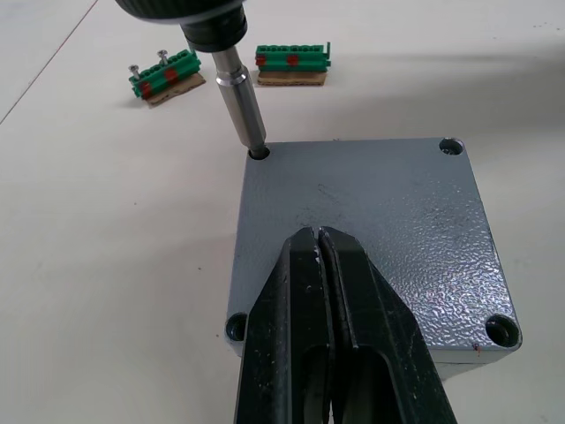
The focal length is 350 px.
> Depth check: is the lid at pixel x=379, y=220 in front of the spot at pixel x=8, y=145 from the camera's point of view?
Yes
> Depth check: is the spot at pixel x=142, y=87 in front of the spot at pixel x=168, y=378 from the camera's point of view?
No
> Depth check: is the spot at pixel x=268, y=175 in front of the spot at pixel x=335, y=344 from the camera's point of view?
No
> Let me know the depth of the spot at pixel x=418, y=213. Answer in m. Tell me briefly.
Approximately 0.110m.
> So how far away from us is the spot at pixel x=327, y=178 in this picture? Answer in m. Tell me briefly.
Estimated at 0.119m.
> How far do you reckon the lid at pixel x=379, y=220 is from the spot at pixel x=168, y=378? Answer in m. Tell me briefly.
About 0.104m, straight-line.
